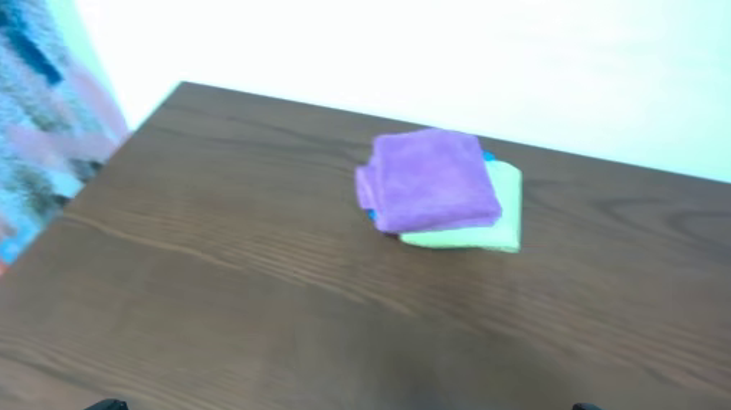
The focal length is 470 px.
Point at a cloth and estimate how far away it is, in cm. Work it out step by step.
Location: (423, 187)
Opposite edges: (358, 186), (485, 174)
Span in the image = √((485 − 358)² + (186 − 174)²) = 128 px
Physical span ≈ 15.5 cm
Distance = focal length × physical span ÷ span in the image = 470 × 15.5 ÷ 128 = 56.9 cm
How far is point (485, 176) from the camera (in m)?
0.567
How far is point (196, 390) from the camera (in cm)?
49.1
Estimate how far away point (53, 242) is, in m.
0.618
